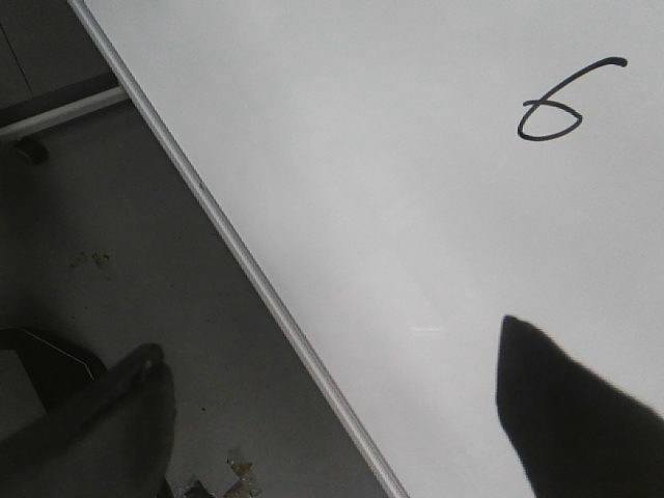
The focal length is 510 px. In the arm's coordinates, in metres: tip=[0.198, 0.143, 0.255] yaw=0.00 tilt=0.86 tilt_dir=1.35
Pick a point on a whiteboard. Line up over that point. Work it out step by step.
Whiteboard: at (339, 132)
Where the gripper would land: (211, 485)
Error right in the picture ≈ 0.050 m
Error up in the picture ≈ 0.220 m
Picture right, in the arm's axes = (cos(yaw), sin(yaw)) = (cos(0.00), sin(0.00)) = (1.000, 0.000)
Picture up, in the arm's axes = (-sin(yaw), cos(yaw)) = (0.000, 1.000)
Move = error right × picture right + error up × picture up = 0.050 × (1.000, 0.000) + 0.220 × (0.000, 1.000) = (0.050, 0.220) m
Goal = tip + move = (0.198, 0.143) + (0.050, 0.220) = (0.248, 0.363) m
Length of the move = √(0.050² + 0.220²) = 0.226 m
Lined up to begin with (within 0.02 m)? 0.226 ≥ 0.02, so no
